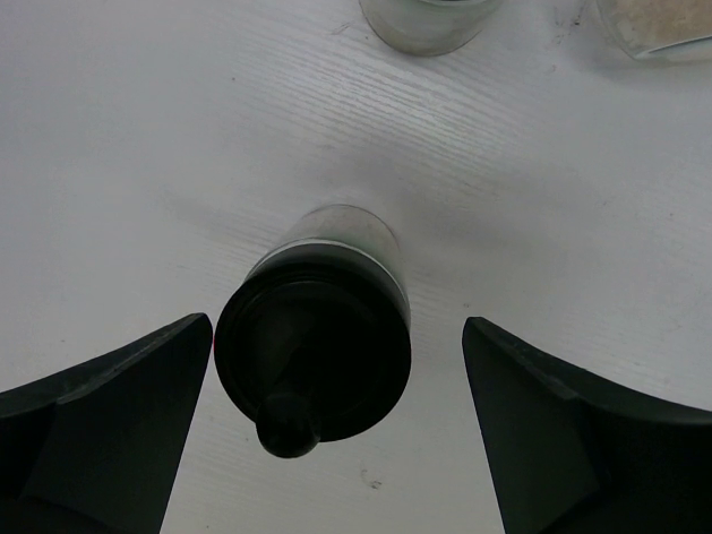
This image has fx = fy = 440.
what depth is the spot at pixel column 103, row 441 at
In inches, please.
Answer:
approx. 3.3 in
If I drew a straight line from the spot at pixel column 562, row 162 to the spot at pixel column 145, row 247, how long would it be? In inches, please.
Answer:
approx. 8.8 in
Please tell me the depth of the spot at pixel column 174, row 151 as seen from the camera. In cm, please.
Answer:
approx. 22.8 cm
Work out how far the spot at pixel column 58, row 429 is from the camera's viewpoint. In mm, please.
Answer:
approx. 72 mm
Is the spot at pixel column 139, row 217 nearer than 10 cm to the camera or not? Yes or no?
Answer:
no
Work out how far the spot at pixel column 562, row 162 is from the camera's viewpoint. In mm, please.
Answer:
approx. 221 mm
